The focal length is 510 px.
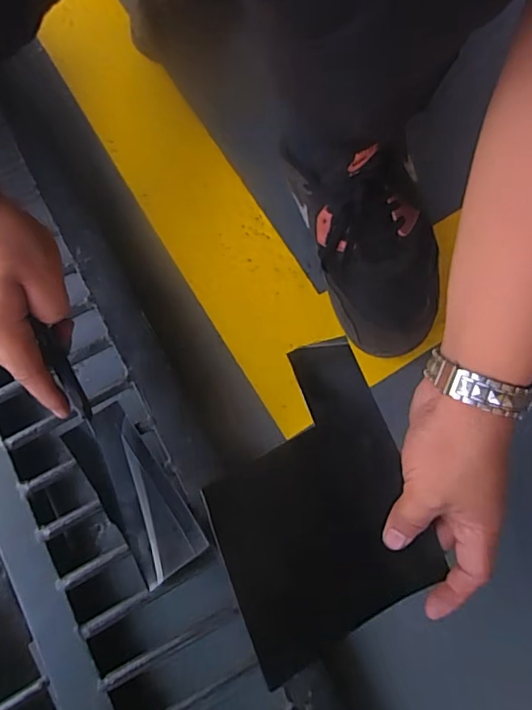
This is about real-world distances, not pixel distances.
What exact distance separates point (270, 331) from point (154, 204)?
18.5 centimetres

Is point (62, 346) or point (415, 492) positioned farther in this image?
point (62, 346)

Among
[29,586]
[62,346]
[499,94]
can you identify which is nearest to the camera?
[499,94]

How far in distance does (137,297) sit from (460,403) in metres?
0.30

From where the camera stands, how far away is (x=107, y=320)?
46.7cm

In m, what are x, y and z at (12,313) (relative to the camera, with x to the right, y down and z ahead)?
(-0.158, -0.026, 0.319)

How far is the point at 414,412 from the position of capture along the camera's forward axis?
0.34m

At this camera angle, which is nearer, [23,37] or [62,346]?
[62,346]

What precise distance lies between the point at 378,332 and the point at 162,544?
0.26 meters

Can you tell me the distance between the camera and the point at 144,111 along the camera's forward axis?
562 millimetres

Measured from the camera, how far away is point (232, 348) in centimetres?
49.9

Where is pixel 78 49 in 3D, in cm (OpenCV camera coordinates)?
(-21.1, -34.2, 57.4)

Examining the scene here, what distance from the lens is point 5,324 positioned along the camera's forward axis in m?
0.32

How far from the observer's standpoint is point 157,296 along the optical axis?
48.2 centimetres

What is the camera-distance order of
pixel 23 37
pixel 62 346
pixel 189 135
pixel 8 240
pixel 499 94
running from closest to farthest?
pixel 499 94
pixel 8 240
pixel 62 346
pixel 23 37
pixel 189 135

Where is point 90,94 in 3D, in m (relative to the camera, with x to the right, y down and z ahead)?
(-0.194, -0.287, 0.564)

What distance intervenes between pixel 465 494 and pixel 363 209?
24.3 cm

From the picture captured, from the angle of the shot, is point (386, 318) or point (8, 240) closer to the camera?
point (8, 240)

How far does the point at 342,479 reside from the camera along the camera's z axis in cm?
35.1

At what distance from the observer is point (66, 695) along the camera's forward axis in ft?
1.31

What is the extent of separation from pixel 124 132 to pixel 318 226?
25.6 cm

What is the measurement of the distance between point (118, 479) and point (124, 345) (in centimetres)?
11.8

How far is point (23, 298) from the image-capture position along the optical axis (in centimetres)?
32.3
